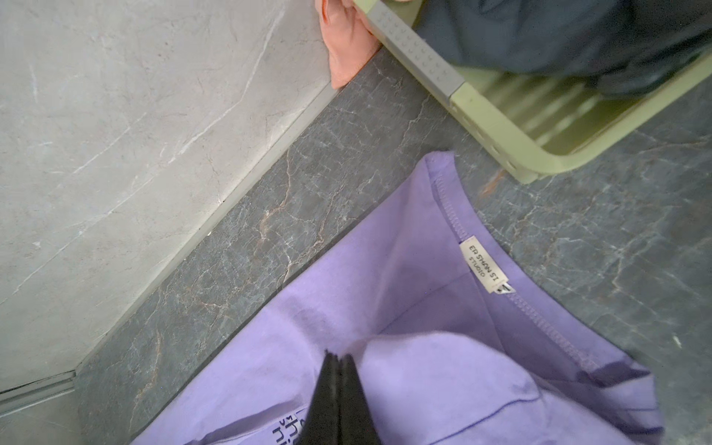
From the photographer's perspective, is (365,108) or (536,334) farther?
(365,108)

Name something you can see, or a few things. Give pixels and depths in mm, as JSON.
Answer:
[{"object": "collar label", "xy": [483, 265], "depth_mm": 197}, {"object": "slate-grey t-shirt", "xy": [540, 34], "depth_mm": 166}]

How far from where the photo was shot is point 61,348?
1.524ft

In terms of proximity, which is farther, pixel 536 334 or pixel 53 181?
pixel 53 181

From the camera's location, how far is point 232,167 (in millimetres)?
327

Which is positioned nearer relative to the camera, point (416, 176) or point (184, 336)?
point (416, 176)

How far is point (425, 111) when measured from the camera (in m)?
0.226

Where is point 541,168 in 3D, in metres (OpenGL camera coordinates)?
(0.092, 0.023, -0.114)

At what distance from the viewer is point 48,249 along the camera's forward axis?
0.280 meters

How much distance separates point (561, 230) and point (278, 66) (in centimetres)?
27.5

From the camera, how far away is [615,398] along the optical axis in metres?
0.158

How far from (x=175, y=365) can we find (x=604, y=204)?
1.664 ft

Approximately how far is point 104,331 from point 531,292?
2.316 feet

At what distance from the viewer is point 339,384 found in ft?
0.246

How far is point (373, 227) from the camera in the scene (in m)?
0.239

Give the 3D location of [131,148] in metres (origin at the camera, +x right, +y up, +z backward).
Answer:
(-0.201, 0.067, -0.240)

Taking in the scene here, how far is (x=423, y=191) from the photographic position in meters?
0.210

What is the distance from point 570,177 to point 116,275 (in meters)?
0.550
